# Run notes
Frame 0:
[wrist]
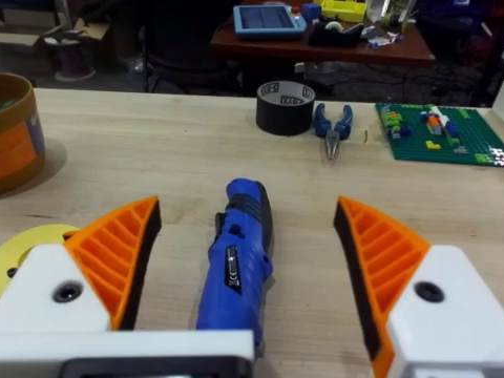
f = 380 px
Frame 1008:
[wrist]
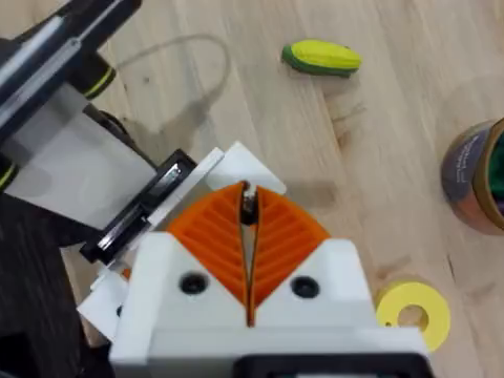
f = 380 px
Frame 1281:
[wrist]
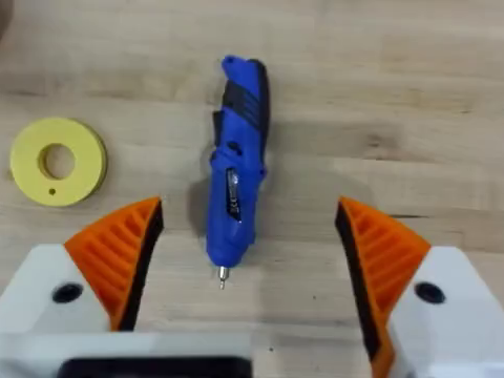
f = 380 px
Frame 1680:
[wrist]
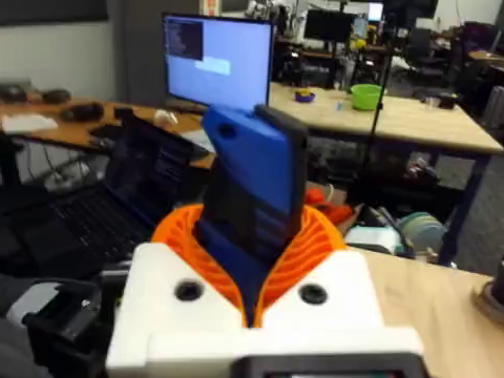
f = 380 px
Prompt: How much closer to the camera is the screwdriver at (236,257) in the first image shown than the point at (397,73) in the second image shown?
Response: 154 millimetres

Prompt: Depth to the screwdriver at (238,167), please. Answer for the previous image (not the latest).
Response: 362 millimetres

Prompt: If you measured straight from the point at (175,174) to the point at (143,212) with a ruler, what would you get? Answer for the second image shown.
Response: 36 millimetres

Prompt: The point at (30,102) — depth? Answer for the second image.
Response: 155 millimetres

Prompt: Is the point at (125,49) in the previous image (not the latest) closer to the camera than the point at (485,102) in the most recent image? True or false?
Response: true

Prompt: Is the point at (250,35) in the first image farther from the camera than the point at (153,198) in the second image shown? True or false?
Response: true

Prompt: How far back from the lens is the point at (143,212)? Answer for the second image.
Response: 269 millimetres

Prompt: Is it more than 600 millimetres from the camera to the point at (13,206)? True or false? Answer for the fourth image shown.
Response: true

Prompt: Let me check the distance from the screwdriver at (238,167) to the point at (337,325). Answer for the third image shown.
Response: 204 millimetres

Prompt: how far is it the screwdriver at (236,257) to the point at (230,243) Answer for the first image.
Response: 20 millimetres

